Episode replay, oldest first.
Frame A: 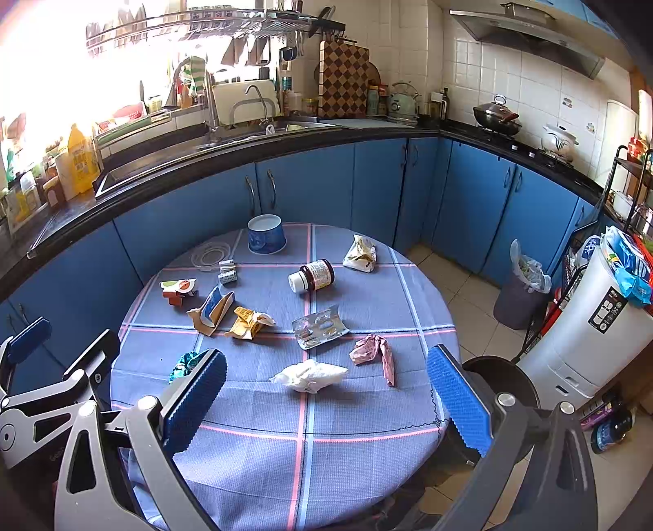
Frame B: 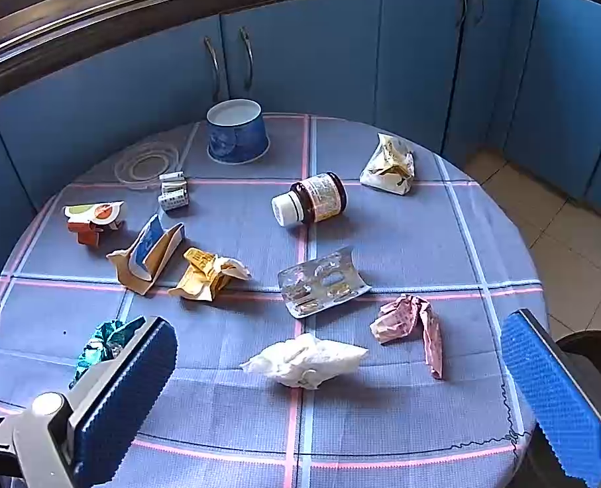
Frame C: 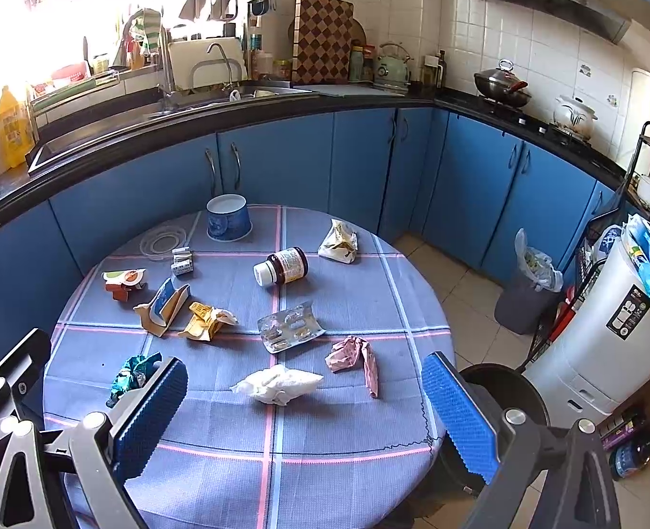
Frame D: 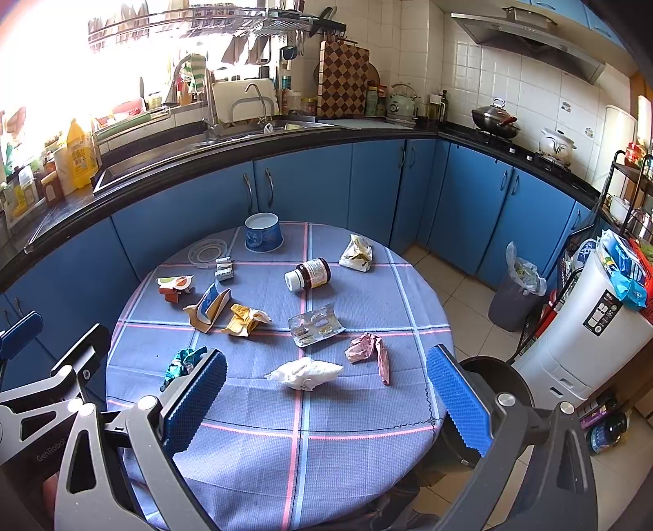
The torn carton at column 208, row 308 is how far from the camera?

Looks like 0.363 m.

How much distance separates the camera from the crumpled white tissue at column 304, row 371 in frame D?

About 0.270 m from the camera.

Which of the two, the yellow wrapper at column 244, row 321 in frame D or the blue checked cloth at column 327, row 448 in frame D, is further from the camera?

Probably the yellow wrapper.

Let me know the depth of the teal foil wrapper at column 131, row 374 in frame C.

The teal foil wrapper at column 131, row 374 in frame C sits about 0.254 m away.

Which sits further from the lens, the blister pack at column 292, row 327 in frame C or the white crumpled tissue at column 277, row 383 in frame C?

I'd go with the blister pack.

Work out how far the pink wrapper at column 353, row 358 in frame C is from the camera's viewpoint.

Somewhere near 0.321 m.

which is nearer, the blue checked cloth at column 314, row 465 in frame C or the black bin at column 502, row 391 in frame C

The blue checked cloth, it seems.

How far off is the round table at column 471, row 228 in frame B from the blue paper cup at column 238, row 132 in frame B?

approx 0.293 m

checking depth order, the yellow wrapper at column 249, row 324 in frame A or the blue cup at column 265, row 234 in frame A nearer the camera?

The yellow wrapper, by the look of it.

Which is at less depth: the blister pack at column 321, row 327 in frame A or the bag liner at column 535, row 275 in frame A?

The blister pack, by the look of it.

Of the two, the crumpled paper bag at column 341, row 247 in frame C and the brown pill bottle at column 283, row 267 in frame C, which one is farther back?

That would be the crumpled paper bag.

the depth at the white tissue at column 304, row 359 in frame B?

It's roughly 0.280 m from the lens.

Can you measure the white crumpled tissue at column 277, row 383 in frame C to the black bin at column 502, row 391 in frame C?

Around 0.394 m, point to point.

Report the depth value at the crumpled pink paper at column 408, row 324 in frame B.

Estimated at 0.326 m.

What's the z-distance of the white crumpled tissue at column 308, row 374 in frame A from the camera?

0.268 m, roughly.

